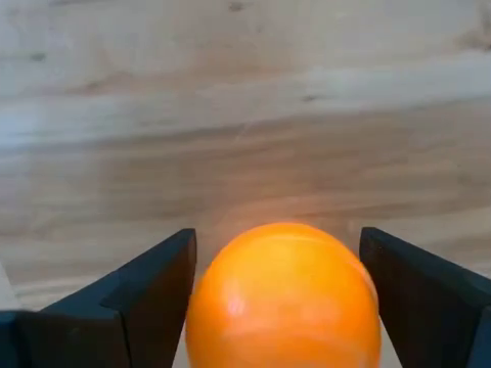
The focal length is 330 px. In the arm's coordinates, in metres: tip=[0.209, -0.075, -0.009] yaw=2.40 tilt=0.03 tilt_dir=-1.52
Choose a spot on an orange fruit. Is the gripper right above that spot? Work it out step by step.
Orange fruit: at (282, 297)
Where the gripper would land: (282, 242)
Error right in the picture ≈ -0.003 m
Error up in the picture ≈ 0.007 m (as if seen from straight overhead; perspective puts the point's pixel below the landing spot)
Picture right, in the arm's axes = (cos(yaw), sin(yaw)) = (cos(2.40), sin(2.40)) = (-0.737, 0.675)
Picture up, in the arm's axes = (-sin(yaw), cos(yaw)) = (-0.675, -0.737)
Move = error right * picture right + error up * picture up = -0.003 * (-0.737, 0.675) + 0.007 * (-0.675, -0.737) = (-0.003, -0.007) m
Target = tip + move = (0.209, -0.075) + (-0.003, -0.007) = (0.206, -0.082) m
Distance to move = sqrt((-0.003)^2 + (-0.007)^2) = 0.008 m
Lined up (within 0.02 m)? 0.008 < 0.02, so yes
